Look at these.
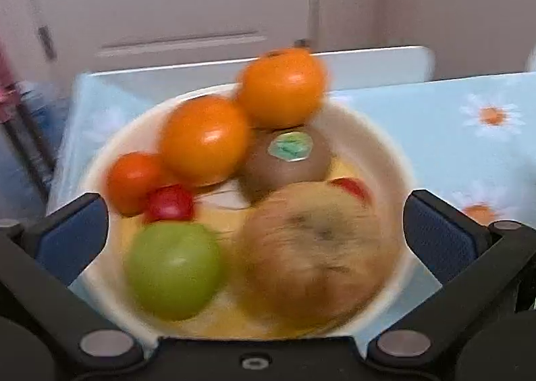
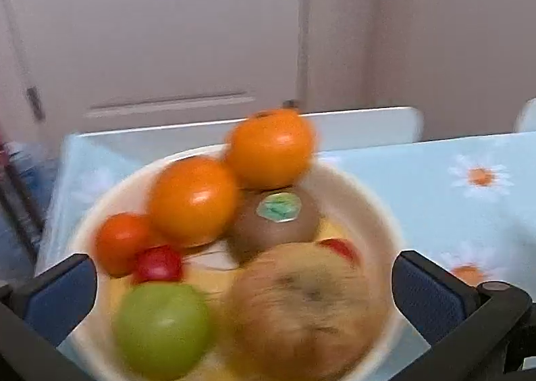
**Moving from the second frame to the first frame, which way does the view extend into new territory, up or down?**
Down

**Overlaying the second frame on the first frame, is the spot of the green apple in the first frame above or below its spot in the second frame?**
Above

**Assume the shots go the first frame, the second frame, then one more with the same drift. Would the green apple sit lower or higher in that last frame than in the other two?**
Lower

